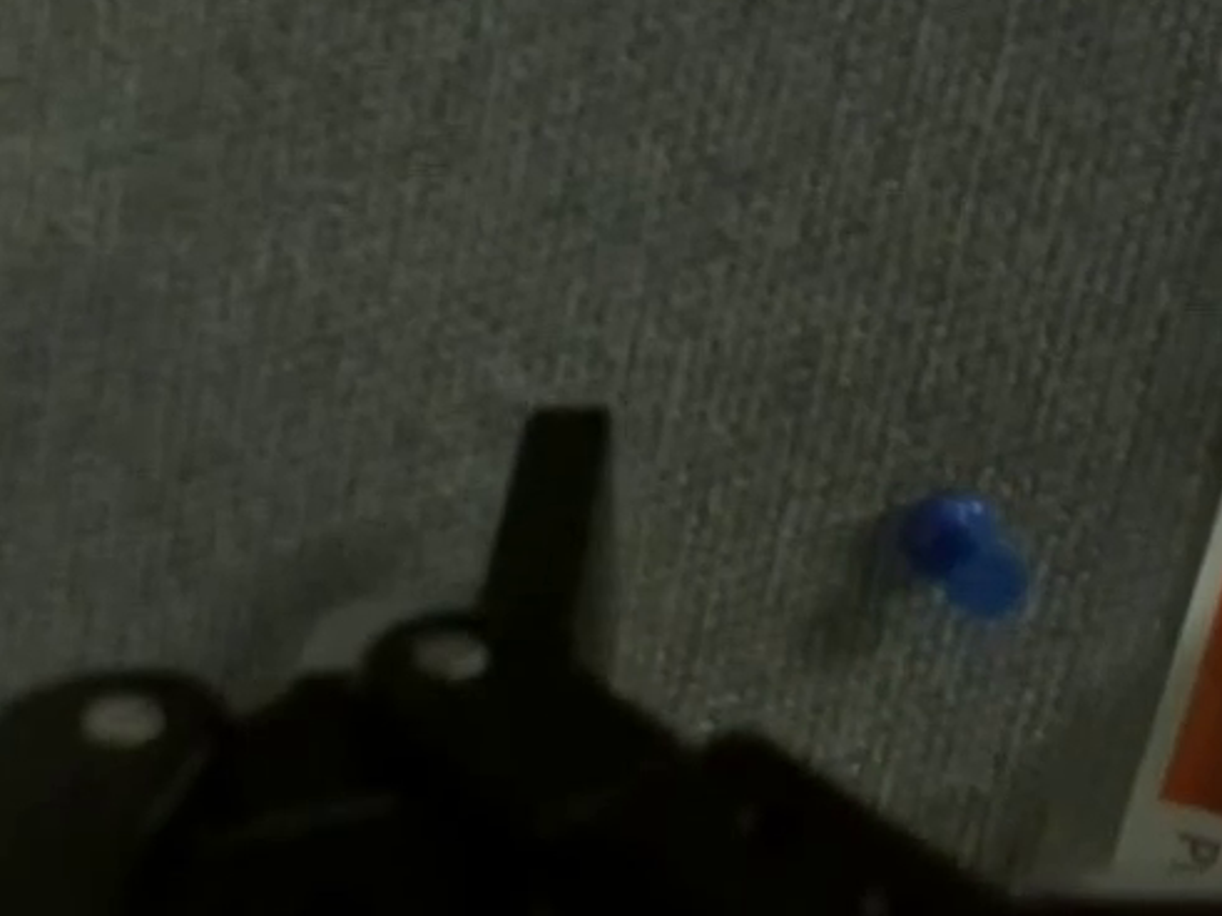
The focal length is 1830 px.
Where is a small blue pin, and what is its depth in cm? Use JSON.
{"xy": [951, 538], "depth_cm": 17.4}
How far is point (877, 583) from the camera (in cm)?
18.7
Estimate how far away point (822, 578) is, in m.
0.188
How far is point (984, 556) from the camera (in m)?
0.170
